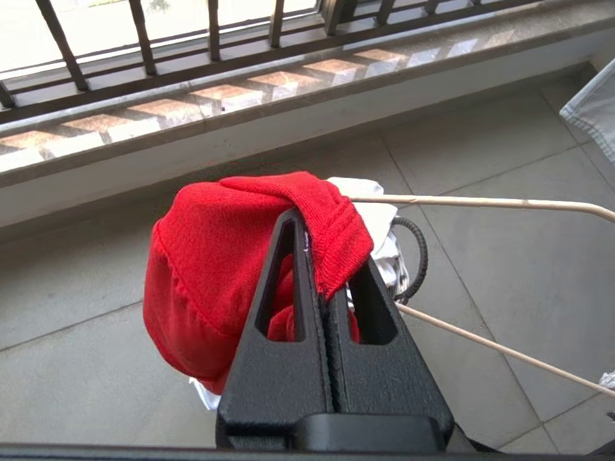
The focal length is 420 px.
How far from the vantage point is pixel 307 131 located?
43.09 inches

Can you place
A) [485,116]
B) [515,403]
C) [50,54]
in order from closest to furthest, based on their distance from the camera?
1. [50,54]
2. [515,403]
3. [485,116]

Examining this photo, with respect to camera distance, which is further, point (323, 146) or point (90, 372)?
point (323, 146)

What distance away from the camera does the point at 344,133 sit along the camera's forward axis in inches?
46.19

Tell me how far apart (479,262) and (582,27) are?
722 mm

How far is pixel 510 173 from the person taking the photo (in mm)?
1288

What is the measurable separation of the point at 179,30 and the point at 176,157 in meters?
0.270

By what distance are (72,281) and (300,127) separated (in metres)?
0.654

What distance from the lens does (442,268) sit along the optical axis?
3.708 ft

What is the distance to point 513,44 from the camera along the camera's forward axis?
115.5 centimetres

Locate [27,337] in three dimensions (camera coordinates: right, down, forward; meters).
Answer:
(-0.591, 0.225, 0.827)

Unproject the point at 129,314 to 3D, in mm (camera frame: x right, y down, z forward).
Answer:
(-393, 184, 883)

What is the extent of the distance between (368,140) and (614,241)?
762 mm

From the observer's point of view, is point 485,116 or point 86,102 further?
point 485,116

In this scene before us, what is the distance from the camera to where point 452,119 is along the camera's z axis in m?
1.334

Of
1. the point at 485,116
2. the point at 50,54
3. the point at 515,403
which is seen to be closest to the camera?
the point at 50,54

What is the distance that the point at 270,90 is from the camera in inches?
37.17

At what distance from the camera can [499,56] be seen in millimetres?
1180

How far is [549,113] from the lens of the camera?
1.422 meters

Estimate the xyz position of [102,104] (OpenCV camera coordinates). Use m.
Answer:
(-0.418, -0.257, 0.820)

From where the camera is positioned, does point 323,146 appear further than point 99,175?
Yes

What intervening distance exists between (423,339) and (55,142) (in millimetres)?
946

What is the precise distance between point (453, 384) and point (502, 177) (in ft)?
2.076
